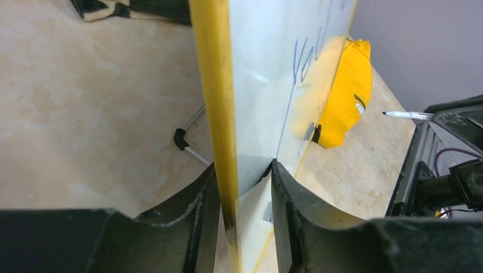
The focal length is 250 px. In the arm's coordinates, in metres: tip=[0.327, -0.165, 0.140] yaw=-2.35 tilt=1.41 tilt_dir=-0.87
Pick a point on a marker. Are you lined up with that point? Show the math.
Marker: at (416, 116)
Spot straight below the gripper: (245, 168)
Gap right in the picture ≈ 0.244 m
Gap up in the picture ≈ 0.116 m
Picture right, in the arm's axes = (cos(yaw), sin(yaw)) = (cos(-2.35), sin(-2.35)) = (-0.703, -0.711)
Picture up, in the arm's axes = (-sin(yaw), cos(yaw)) = (0.711, -0.703)
Move = gap right · picture right + gap up · picture up = 0.244 · (-0.703, -0.711) + 0.116 · (0.711, -0.703) = (-0.089, -0.255) m
New position = tip + move = (0.327, -0.165) + (-0.089, -0.255) = (0.238, -0.420) m
Length of the move = √((-0.089)² + (-0.255)²) = 0.270 m
Lined up (within 0.02 m)? 0.270 ≥ 0.02, so no
